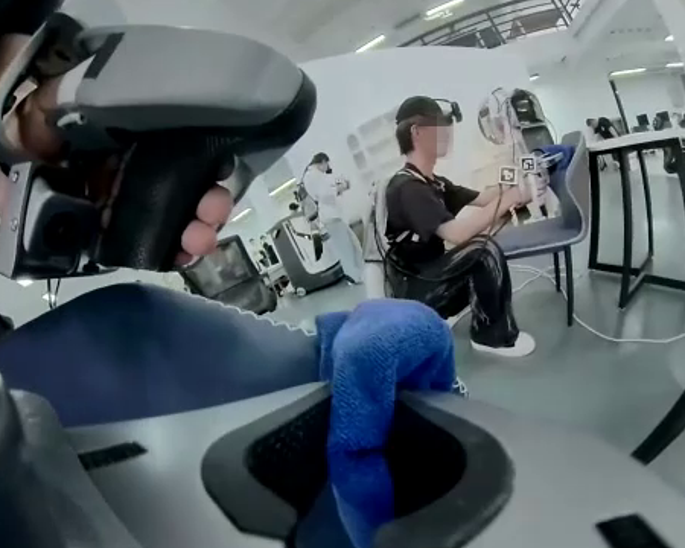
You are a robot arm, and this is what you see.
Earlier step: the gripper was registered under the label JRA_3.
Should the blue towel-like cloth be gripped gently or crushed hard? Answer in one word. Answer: Gently
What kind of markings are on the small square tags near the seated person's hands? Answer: They have black-and-white square patterns, like printed tracking markers.
Which one is less deep in the scene, the point near <384, 353> or the surface at <358, 168>? Answer: The point near <384, 353>
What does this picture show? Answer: A gripper holds a blue cloth in a bright indoor space, while a person in a black cap and headset sits working at a chair in the background.
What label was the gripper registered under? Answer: The gripper was registered under the label JRA_3.
